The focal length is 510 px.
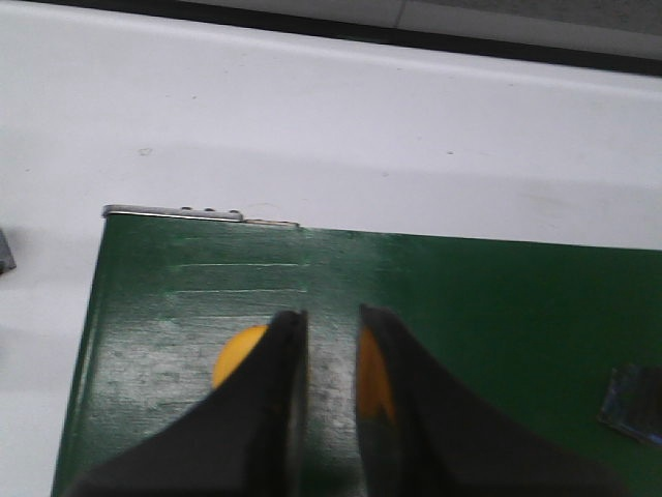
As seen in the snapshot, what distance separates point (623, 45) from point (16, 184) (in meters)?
0.47

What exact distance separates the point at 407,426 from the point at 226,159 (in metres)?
0.32

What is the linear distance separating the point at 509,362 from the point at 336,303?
102mm

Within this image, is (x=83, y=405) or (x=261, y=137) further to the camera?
(x=261, y=137)

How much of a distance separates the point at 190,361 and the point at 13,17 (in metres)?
0.31

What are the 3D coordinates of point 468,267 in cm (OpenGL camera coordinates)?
(8.0, -2.5, -29.8)

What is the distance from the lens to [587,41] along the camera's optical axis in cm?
40.9

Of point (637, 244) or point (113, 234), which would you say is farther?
point (637, 244)

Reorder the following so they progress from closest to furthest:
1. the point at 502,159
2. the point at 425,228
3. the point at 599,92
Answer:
1. the point at 425,228
2. the point at 502,159
3. the point at 599,92

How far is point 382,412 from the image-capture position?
0.313ft

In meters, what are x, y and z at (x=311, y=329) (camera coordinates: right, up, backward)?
(-0.011, -0.057, -0.280)

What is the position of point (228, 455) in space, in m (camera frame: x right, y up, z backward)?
(-0.013, -0.028, -0.062)

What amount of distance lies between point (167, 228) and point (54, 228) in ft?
0.38

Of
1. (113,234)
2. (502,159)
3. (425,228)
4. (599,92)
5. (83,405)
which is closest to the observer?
(83,405)

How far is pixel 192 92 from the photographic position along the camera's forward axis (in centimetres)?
38.8

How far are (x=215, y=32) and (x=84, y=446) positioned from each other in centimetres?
30.6

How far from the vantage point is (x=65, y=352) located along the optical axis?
0.33 m

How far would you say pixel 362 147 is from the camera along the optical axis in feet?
1.28

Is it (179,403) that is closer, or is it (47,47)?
(179,403)

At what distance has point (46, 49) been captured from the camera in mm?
386

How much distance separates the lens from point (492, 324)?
29.0cm

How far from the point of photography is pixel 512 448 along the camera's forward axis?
65mm

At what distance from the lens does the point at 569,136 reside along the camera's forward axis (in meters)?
0.41
